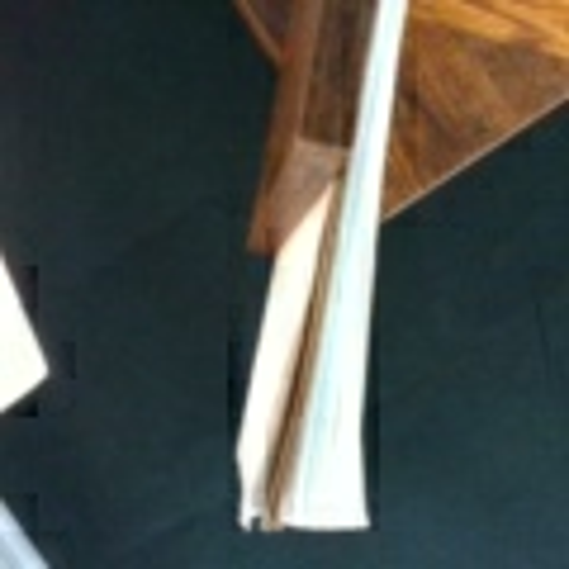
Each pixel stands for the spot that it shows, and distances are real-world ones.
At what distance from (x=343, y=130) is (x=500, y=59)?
0.198m

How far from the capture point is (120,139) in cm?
58.0

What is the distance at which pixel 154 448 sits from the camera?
613 millimetres

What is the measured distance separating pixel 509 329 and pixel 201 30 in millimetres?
330

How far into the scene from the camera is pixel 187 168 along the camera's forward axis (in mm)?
577

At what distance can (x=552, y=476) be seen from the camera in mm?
571

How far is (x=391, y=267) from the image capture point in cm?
55.9

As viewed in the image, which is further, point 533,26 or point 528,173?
point 528,173

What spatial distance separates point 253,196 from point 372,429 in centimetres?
21.0

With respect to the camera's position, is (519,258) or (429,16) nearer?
(429,16)

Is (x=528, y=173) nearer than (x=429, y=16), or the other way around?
(x=429, y=16)

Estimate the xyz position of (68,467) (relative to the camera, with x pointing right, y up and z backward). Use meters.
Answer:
(-0.207, -0.139, -0.627)

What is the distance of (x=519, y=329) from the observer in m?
0.556

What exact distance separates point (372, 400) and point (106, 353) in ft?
0.745

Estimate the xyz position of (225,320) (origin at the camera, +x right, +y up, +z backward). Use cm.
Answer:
(-6.8, -1.1, -58.9)

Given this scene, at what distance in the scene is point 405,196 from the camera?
307 millimetres

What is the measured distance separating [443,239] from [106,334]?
28.9 cm

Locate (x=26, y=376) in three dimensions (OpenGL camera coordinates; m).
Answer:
(-0.103, -0.026, -0.264)

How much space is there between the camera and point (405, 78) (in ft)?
1.011

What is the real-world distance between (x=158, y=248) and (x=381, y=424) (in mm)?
231

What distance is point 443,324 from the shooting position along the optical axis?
56.1 cm
